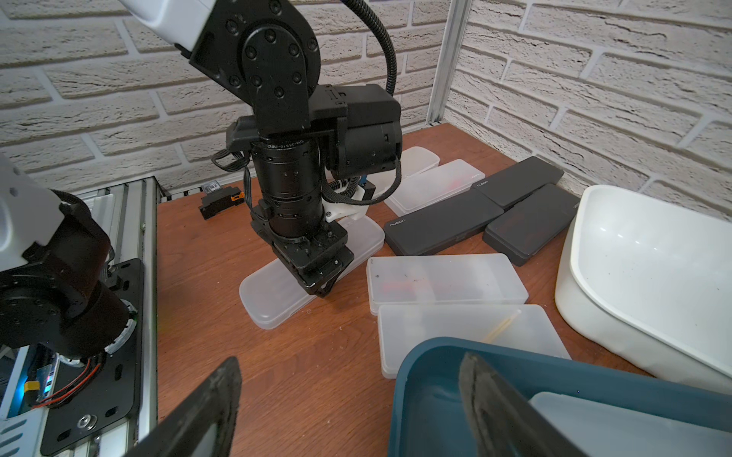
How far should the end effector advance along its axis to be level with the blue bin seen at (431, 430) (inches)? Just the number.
2.8

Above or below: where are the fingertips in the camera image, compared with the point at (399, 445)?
above

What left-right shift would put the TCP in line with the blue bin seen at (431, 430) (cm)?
right by 7.1

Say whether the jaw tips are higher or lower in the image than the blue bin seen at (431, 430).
higher

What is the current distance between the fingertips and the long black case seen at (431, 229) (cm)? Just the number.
32.2

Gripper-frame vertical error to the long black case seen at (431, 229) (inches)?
down by 3.7

